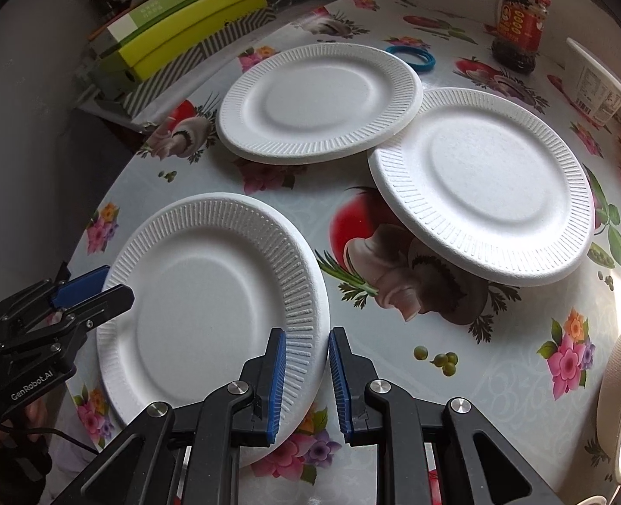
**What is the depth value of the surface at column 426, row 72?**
It's 20.6 cm away.

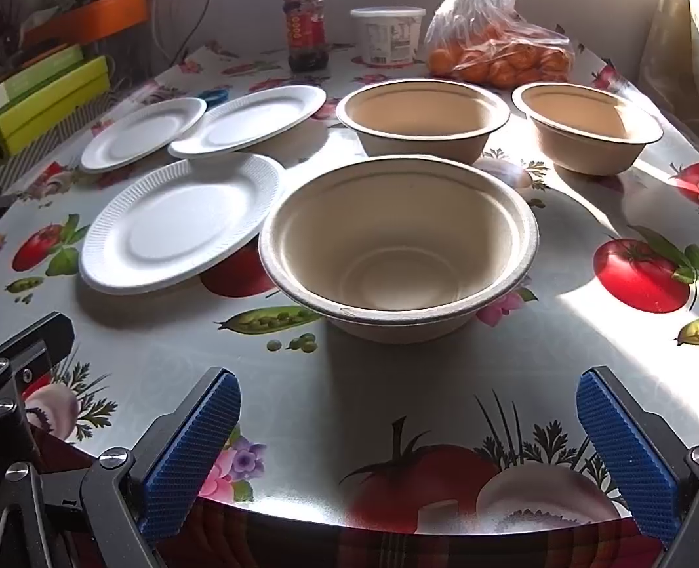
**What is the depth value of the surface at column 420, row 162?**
It's 22.9 cm away.

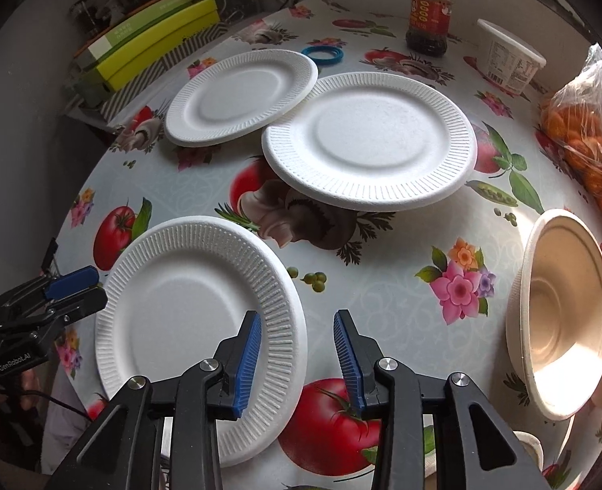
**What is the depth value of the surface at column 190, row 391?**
It's 6.0 cm away.

